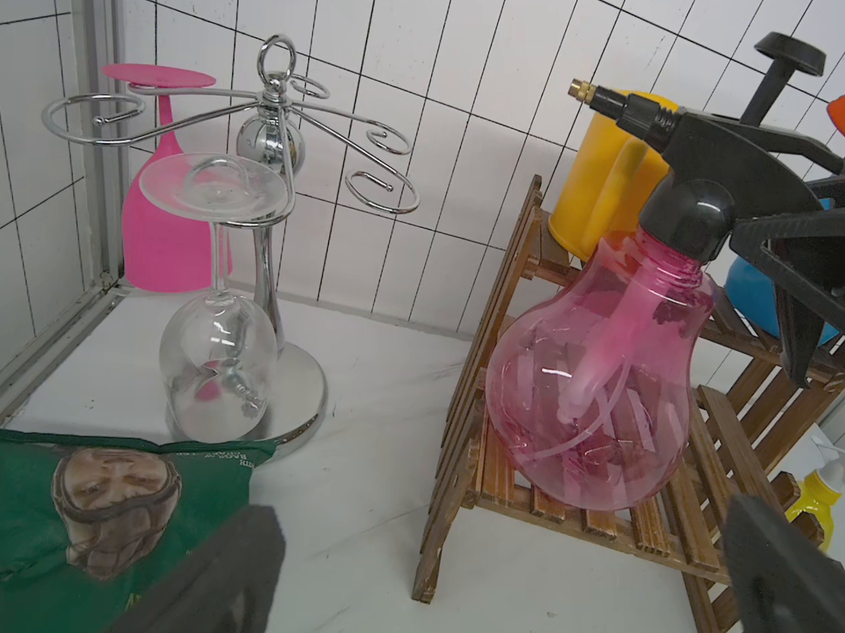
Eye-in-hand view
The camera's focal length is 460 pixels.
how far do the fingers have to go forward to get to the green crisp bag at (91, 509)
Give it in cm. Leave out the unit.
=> 13.2
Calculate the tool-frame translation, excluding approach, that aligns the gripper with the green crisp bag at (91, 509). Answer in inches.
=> left by 9.9 and down by 7.0
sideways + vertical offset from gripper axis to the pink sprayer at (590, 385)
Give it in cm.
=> right by 6.6 and down by 10.2
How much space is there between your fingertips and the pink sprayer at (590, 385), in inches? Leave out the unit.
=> 7.8
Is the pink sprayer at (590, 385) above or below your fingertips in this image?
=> above
